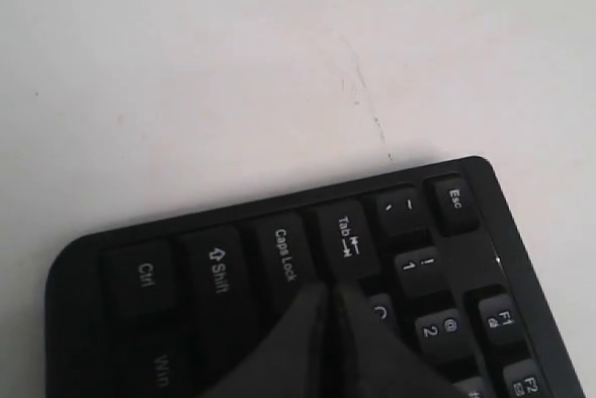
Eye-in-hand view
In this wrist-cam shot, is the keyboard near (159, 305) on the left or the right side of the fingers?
Left.
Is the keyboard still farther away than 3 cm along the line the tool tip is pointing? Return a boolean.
False
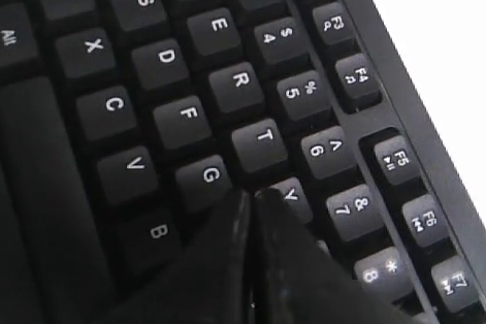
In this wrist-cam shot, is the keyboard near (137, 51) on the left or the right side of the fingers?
Left.
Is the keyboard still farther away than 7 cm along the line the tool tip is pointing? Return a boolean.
False
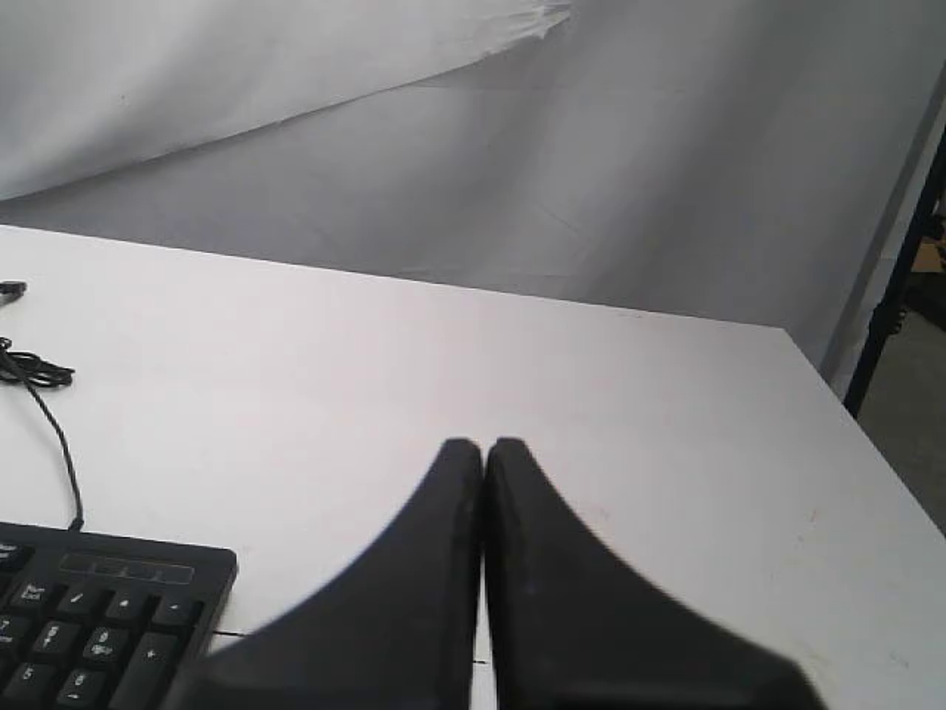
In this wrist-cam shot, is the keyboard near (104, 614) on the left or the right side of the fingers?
Left.
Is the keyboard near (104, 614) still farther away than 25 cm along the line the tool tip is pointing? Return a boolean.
False
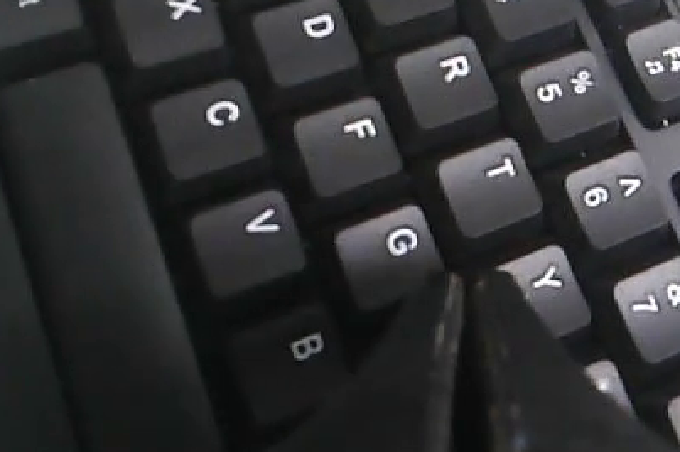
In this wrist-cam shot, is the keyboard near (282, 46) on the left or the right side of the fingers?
Left.
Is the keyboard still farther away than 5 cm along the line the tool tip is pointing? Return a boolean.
False
